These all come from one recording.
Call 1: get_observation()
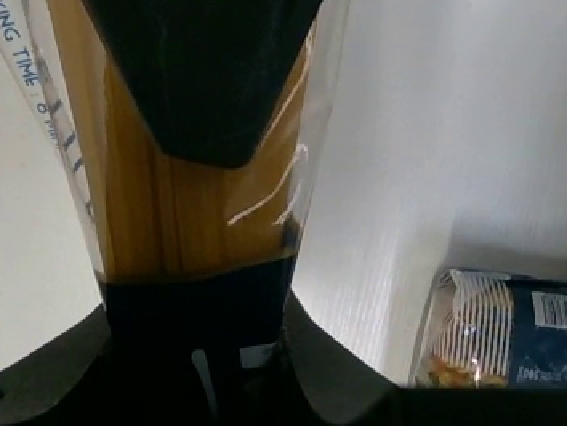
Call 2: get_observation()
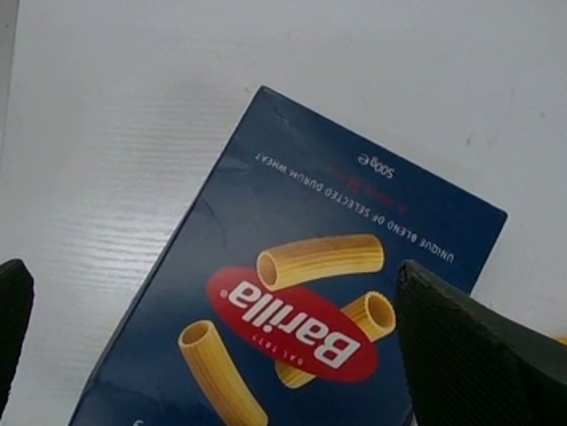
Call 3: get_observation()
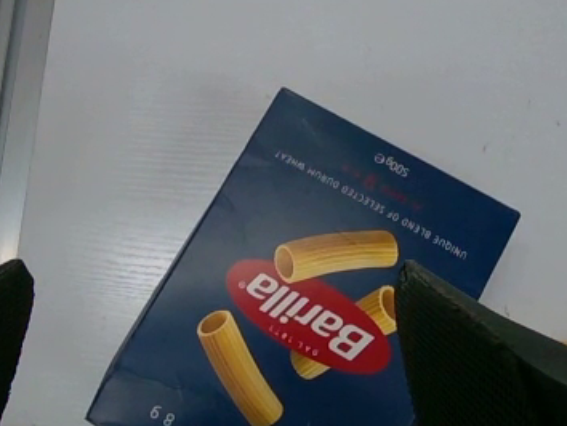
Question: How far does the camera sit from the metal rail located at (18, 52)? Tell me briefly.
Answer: Close to 408 millimetres.

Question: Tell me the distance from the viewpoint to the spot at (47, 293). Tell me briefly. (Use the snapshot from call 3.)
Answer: Looks like 373 millimetres.

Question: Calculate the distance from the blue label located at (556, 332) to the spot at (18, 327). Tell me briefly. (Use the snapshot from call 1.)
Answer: Approximately 324 millimetres.

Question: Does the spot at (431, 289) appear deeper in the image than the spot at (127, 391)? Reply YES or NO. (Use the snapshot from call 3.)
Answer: NO

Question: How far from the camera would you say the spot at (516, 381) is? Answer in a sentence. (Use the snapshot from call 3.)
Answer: That's 85 millimetres.

